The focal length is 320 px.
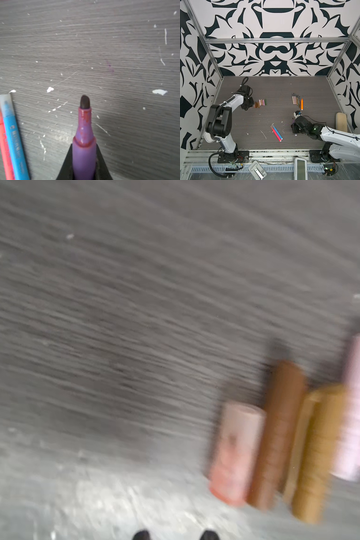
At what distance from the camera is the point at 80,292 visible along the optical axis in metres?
0.11

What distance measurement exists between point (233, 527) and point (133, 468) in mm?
55

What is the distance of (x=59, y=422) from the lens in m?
0.12

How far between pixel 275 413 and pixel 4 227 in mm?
114

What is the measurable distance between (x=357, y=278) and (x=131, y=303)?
95 mm

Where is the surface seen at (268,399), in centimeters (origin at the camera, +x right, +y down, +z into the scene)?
(3.5, 1.5, 12.7)

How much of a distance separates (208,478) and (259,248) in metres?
0.09

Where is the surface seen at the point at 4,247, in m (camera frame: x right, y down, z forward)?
(-0.058, -0.034, 0.103)

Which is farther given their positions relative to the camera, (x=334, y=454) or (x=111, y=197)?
(x=334, y=454)

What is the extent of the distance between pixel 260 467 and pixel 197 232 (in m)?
0.09

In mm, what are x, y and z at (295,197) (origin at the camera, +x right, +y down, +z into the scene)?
(44, -57, 124)

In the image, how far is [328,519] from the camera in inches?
6.14

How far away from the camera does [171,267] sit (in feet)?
0.38

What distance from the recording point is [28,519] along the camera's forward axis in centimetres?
12.0

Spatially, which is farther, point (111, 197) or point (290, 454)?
point (290, 454)

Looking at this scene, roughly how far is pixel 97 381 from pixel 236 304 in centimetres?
6.0

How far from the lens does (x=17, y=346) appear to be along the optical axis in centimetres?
10.9

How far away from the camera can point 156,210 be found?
0.370 feet

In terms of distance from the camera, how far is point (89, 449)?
0.12 metres

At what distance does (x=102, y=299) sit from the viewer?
0.11 meters
